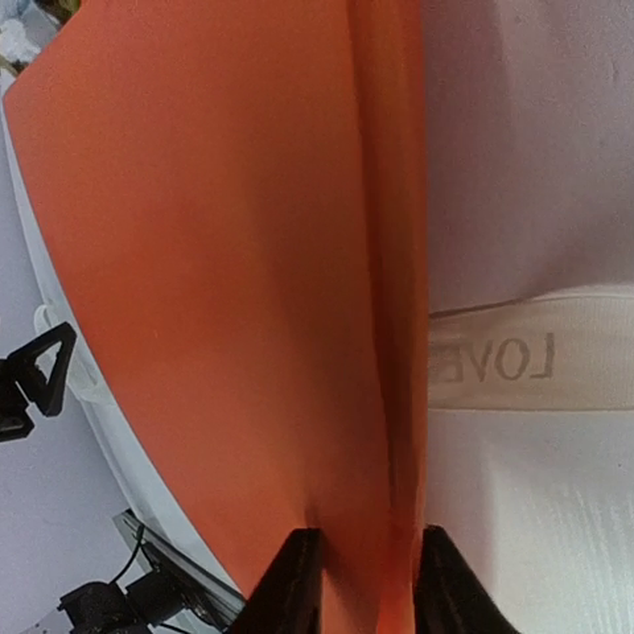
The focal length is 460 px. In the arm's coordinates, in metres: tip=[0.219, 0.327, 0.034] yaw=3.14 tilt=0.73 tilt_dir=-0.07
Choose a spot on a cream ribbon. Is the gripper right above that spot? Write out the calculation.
Cream ribbon: pixel (613, 370)
Where the gripper would land: (464, 460)
Offset right in the picture ~ 0.032 m
Offset up in the picture ~ 0.040 m
Picture right, in the arm's axes = (cos(yaw), sin(yaw)) = (cos(3.14), sin(3.14)) = (-1.000, 0.002)
Picture up, in the arm's axes = (-sin(yaw), cos(yaw)) = (-0.002, -1.000)
Move = offset right * picture right + offset up * picture up = 0.032 * (-1.000, 0.002) + 0.040 * (-0.002, -1.000) = (-0.032, -0.040) m
Target = tip + move = (0.219, 0.327) + (-0.032, -0.040) = (0.187, 0.287) m
Length of the move = sqrt((-0.032)**2 + (-0.040)**2) = 0.051 m
Lined up (within 0.02 m)? 0.051 >= 0.02, so no
